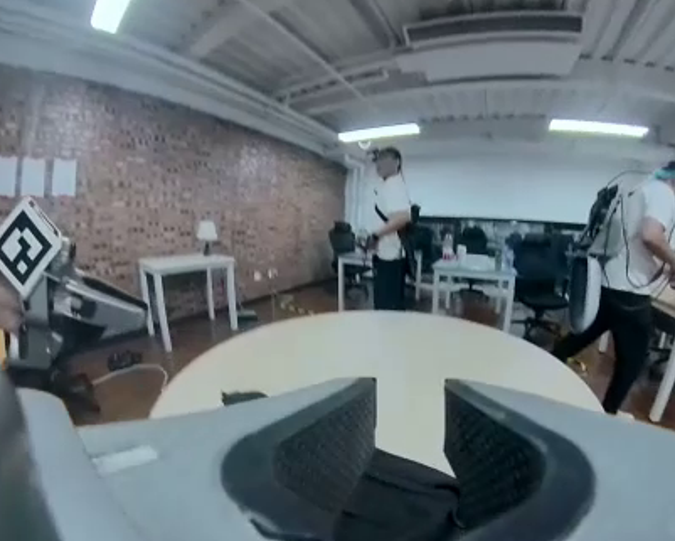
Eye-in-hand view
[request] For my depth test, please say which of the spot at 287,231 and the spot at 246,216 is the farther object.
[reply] the spot at 287,231
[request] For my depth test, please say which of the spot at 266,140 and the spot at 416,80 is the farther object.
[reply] the spot at 266,140
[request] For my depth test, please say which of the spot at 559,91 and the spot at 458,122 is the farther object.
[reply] the spot at 458,122
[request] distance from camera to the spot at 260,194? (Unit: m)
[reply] about 3.56 meters
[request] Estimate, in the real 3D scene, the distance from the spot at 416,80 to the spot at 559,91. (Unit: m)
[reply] about 1.93 meters
